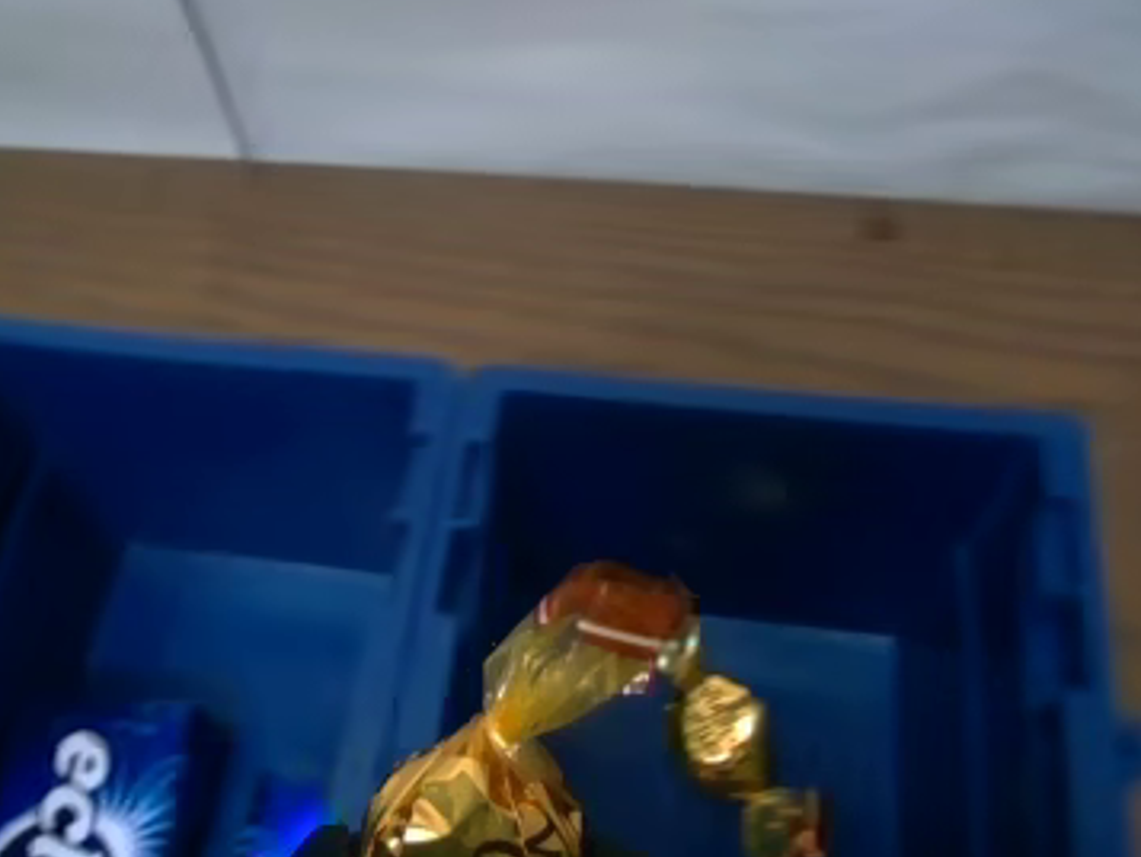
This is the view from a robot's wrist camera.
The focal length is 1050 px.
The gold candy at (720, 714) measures 2 cm across.
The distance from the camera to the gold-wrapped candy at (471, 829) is 8 cm.
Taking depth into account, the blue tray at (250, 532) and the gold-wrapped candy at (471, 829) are 16 cm apart.
